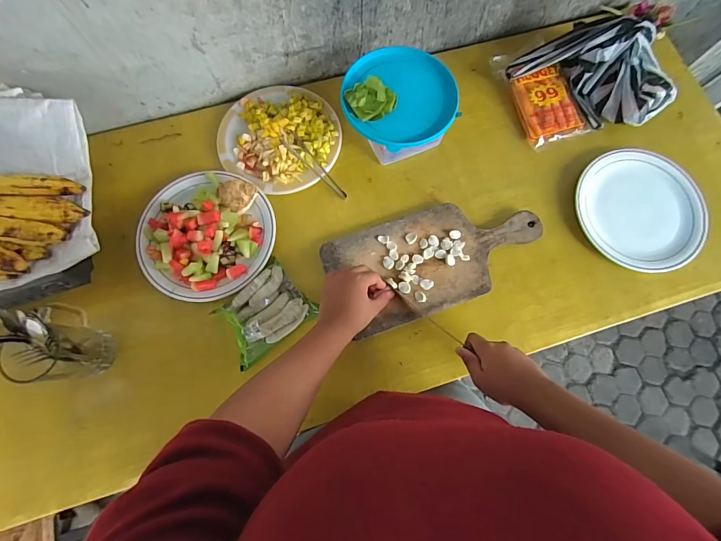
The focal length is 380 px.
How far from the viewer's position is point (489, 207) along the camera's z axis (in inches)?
26.26

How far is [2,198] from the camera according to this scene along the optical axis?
1.649 ft

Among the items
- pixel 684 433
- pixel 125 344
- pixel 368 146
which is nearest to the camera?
pixel 125 344

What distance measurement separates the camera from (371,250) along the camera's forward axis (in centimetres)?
63.7

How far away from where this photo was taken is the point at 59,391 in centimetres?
59.4

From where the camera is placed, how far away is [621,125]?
694mm

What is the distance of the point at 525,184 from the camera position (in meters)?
0.678

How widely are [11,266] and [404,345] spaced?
0.558 m

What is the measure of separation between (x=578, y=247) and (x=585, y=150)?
0.617 feet

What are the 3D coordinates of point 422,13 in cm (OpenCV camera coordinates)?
(11.1, -46.2, 66.1)

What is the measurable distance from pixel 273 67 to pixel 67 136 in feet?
1.141

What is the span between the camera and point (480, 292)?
627 millimetres

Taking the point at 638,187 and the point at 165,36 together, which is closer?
the point at 165,36

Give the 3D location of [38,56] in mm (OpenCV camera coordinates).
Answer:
(-464, -309, 537)

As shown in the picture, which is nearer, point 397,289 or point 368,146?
point 397,289

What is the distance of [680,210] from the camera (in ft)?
2.161

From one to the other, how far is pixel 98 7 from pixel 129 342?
483 millimetres

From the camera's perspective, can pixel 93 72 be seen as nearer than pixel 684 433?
Yes

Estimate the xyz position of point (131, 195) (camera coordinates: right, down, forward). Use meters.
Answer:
(-0.410, -0.136, 0.680)

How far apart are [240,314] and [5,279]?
1.023ft

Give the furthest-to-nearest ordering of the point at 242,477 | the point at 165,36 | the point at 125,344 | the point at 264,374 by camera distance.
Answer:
the point at 125,344
the point at 165,36
the point at 264,374
the point at 242,477

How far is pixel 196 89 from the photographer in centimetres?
67.6

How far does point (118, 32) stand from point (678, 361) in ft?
6.009
